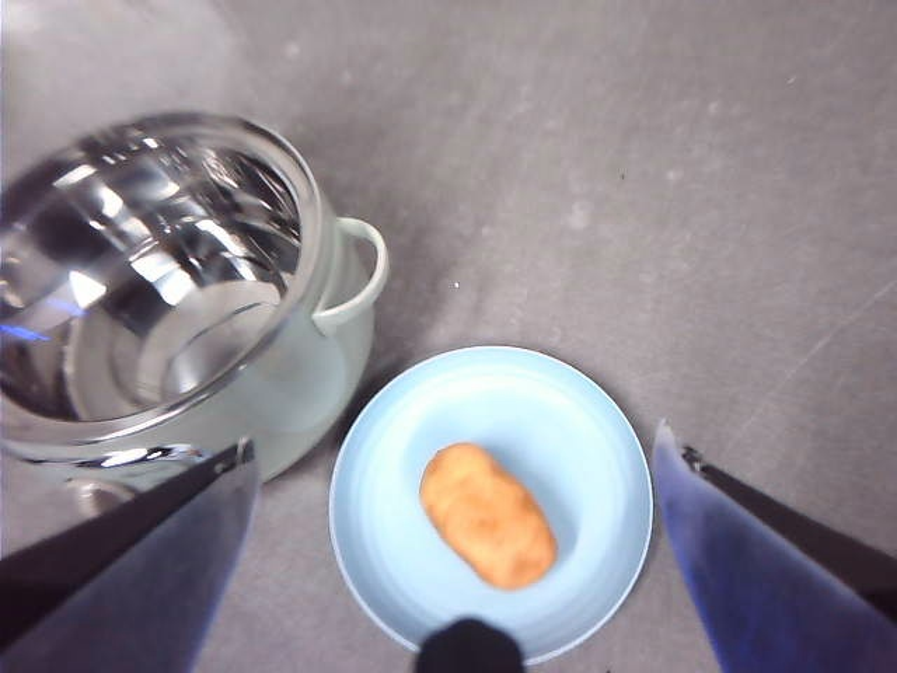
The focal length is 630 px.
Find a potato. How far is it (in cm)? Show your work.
Position in the image: (488, 513)
Edge pixels: (430, 461), (544, 575)
Apparent size = sqrt((544 - 430)^2 + (575 - 461)^2) = 161 px
Real size: about 9.1 cm
Depth = focal length * real size / apparent size = 630 * 9.1 / 161 = 35.6 cm
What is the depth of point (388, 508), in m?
0.41
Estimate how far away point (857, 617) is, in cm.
7.2
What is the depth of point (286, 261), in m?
0.47
